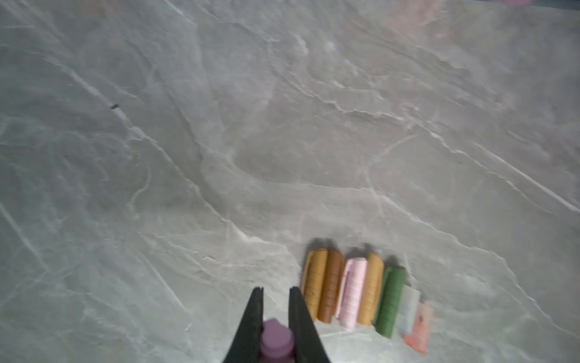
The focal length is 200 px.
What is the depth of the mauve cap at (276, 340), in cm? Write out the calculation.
Physical span ≈ 1.1 cm
Opposite edges: (259, 340), (294, 340)
Span in the image = 294 − 259 = 35 px
Depth = focal length × physical span ÷ span in the image = 200 × 1.1 ÷ 35 = 6.3 cm
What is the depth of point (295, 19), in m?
0.234
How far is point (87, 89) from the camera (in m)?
0.207
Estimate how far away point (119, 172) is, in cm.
19.5
